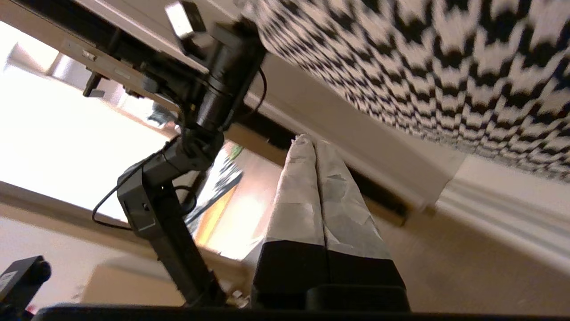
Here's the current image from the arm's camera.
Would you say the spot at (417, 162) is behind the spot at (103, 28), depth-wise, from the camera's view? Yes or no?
Yes
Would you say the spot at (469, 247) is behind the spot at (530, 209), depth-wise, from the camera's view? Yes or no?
Yes
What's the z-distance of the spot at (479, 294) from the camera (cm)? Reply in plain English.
Depth: 75.2 centimetres.
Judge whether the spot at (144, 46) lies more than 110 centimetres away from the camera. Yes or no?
No
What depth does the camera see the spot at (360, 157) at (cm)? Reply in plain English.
The depth is 77.7 centimetres.
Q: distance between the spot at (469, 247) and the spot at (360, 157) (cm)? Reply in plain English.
Around 42.9 centimetres.
